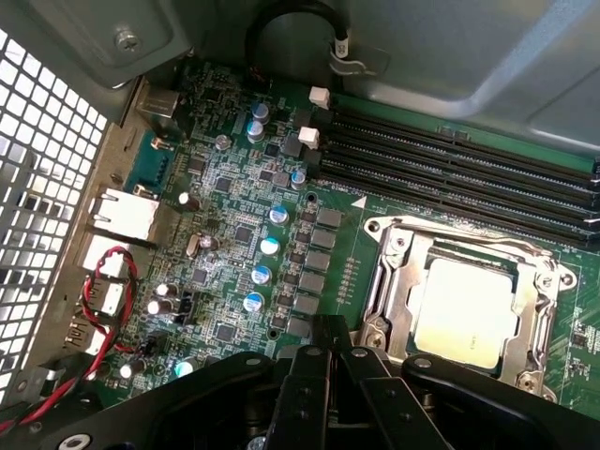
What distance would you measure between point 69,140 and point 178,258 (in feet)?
0.225

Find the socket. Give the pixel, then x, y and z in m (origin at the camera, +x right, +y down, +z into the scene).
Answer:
[388, 280], at (0.040, 0.024, 0.167)

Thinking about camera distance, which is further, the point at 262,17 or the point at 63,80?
the point at 262,17

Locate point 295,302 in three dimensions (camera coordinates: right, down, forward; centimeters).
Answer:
(-0.2, 3.3, 16.6)

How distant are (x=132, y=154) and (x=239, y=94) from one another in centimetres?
6.1

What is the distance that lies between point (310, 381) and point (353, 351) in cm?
2.8

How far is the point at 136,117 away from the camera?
161 millimetres

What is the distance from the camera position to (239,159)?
0.181 m

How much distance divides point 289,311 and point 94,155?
0.341 feet

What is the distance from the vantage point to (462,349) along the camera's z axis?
0.526 ft

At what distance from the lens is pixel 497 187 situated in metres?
0.178

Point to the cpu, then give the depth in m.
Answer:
(466, 310), 0.163 m

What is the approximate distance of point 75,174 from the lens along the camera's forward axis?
13.5 centimetres

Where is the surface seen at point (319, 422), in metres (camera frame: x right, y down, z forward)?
(0.004, 0.038, 0.072)

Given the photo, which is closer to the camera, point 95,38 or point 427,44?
point 95,38

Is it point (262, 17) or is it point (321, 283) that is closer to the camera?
point (262, 17)

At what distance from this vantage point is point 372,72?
175 mm

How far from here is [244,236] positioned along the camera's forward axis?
17.5cm

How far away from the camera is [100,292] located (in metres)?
0.156
